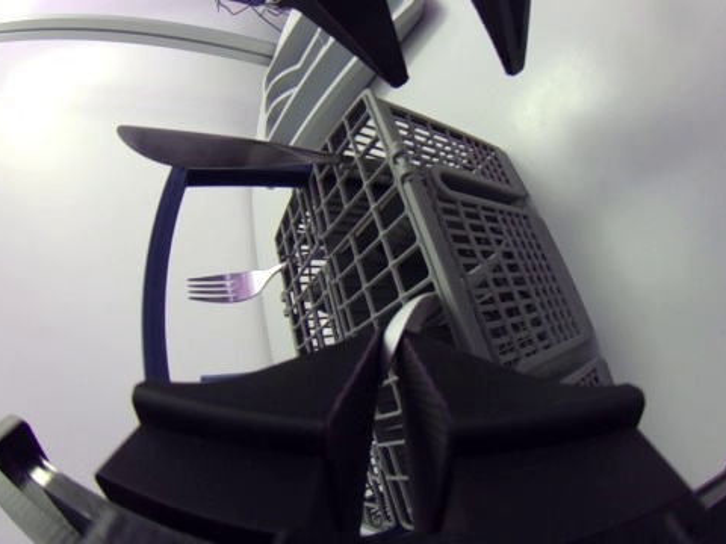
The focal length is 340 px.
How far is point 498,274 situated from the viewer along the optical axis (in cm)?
14.2

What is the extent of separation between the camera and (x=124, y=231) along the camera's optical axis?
621mm

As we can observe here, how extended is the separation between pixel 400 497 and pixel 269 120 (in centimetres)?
58.1

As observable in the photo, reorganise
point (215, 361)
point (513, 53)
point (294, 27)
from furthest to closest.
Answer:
1. point (215, 361)
2. point (294, 27)
3. point (513, 53)

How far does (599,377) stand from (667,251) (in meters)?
0.079

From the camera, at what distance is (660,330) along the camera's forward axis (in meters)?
0.133

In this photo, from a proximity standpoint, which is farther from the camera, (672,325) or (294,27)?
(294,27)

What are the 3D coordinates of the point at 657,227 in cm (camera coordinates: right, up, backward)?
(16.0, 2.1, -13.5)

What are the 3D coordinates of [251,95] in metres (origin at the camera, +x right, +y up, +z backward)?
(-0.393, 0.594, -1.022)

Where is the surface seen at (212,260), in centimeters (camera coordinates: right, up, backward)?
(-33.5, 2.1, -71.1)

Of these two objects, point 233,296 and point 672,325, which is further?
point 233,296

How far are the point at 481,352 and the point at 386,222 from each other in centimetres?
6.9

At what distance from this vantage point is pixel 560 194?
0.188 m

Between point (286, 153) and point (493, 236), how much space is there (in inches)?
4.41

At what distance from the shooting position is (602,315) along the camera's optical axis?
0.542 ft

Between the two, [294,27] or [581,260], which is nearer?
[581,260]

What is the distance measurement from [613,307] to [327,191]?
18.1 cm

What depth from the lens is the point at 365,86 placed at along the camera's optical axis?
1.216ft

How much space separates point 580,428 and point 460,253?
10.7 centimetres

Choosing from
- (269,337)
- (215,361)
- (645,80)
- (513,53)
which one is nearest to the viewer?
(513,53)

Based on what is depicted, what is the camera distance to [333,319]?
181mm

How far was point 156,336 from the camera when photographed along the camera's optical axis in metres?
0.119

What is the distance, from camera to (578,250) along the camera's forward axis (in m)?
0.179
